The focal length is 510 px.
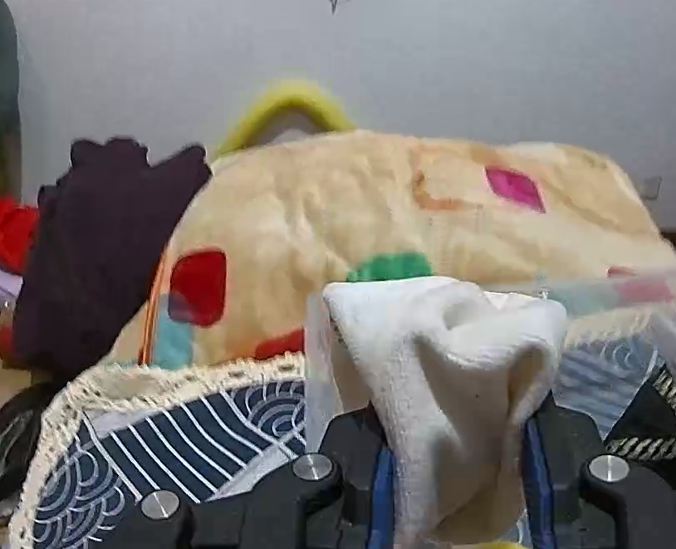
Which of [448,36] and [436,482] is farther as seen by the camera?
[448,36]

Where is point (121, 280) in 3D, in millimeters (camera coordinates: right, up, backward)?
(-264, -10, -580)

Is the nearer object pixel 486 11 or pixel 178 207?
pixel 178 207

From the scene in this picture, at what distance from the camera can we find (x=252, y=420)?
26.5 centimetres

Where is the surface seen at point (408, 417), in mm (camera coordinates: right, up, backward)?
(11, -25, -85)

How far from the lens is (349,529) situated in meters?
0.074

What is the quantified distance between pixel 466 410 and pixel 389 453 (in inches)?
0.62

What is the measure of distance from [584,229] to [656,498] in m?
0.658

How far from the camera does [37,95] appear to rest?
1334 millimetres

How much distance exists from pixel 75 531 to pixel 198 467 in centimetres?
7.7

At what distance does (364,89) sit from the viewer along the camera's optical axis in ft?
4.631

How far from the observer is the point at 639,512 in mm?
59

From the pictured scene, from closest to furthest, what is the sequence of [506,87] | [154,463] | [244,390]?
1. [154,463]
2. [244,390]
3. [506,87]

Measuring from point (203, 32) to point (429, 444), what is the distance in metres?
1.456

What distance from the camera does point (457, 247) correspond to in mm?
562

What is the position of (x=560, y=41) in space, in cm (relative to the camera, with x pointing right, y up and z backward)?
(65.1, 71.8, -133.3)

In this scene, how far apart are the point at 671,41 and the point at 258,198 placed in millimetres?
1525

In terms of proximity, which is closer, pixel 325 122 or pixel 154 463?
pixel 154 463

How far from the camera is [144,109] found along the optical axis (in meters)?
1.398

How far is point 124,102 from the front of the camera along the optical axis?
1383 millimetres

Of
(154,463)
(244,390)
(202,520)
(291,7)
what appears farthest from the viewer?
(291,7)

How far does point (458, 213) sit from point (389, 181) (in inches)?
4.35

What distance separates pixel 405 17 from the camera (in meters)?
1.297
